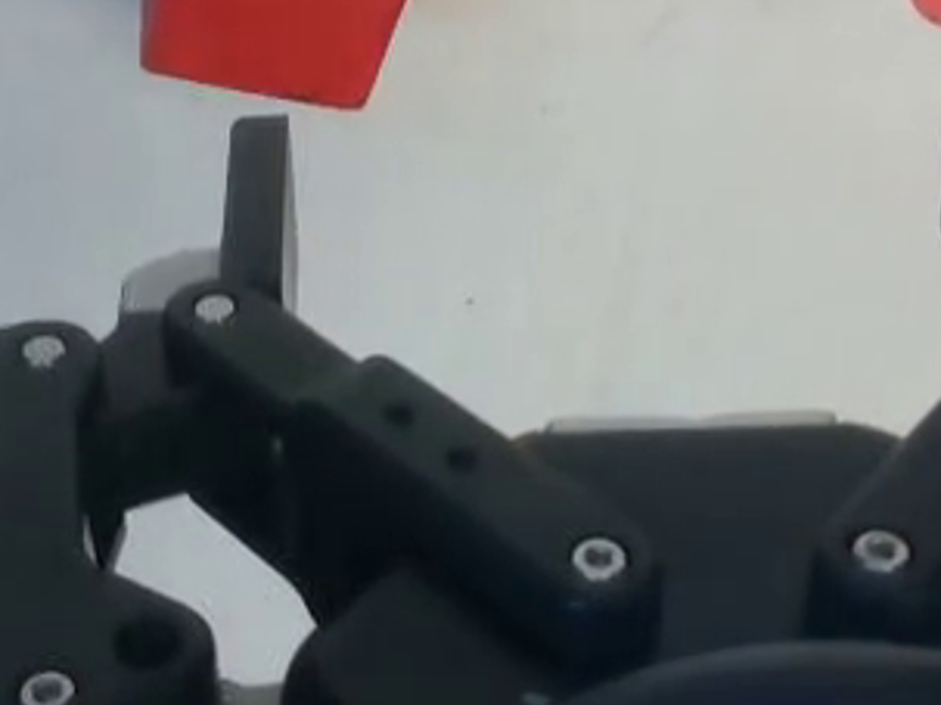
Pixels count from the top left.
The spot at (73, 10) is 0.0 cm above the table.
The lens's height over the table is 37.8 cm.
